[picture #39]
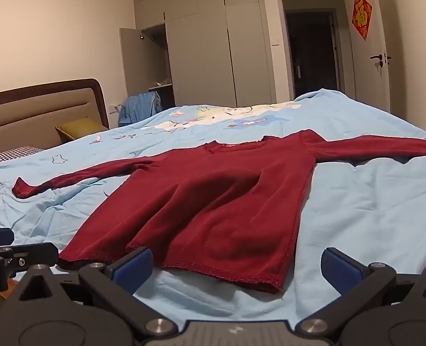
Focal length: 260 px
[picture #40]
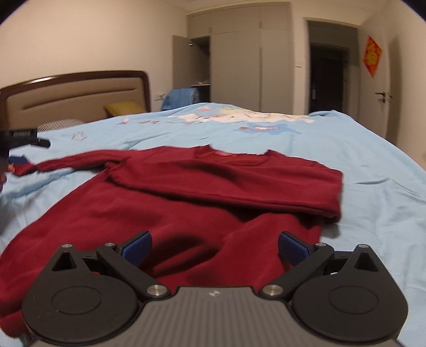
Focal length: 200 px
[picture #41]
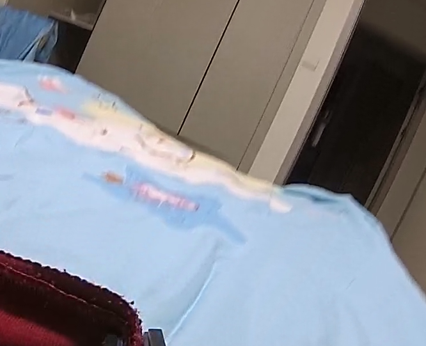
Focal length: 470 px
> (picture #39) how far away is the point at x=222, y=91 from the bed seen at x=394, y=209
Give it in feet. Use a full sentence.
A straight line from the bed seen at x=394, y=209 to the point at x=222, y=91 would be 10.2 feet long.
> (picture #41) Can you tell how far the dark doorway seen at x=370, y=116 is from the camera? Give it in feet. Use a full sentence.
The z-distance from the camera to the dark doorway seen at x=370, y=116 is 14.3 feet.
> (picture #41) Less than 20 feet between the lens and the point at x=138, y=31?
Yep
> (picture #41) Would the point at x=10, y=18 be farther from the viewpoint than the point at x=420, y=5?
Nope
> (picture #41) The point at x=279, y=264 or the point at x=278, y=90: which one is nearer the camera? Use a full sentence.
In the comparison between the point at x=279, y=264 and the point at x=278, y=90, the closer to the camera is the point at x=279, y=264.
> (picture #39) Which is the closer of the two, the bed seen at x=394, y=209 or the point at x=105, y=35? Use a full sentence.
Of the bed seen at x=394, y=209 and the point at x=105, y=35, the one in front from the camera's view is the bed seen at x=394, y=209.
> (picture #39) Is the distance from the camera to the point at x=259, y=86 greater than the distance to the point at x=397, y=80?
Yep
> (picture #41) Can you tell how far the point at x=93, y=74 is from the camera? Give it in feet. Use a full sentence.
From the lens, the point at x=93, y=74 is about 10.0 feet away.
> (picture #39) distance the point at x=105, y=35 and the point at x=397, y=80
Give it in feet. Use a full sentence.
The distance of the point at x=105, y=35 from the point at x=397, y=80 is about 11.3 feet.
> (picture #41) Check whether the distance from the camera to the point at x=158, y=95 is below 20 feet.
Yep
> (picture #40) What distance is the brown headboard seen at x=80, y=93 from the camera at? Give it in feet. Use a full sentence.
The camera is separated from the brown headboard seen at x=80, y=93 by 4.7 feet.
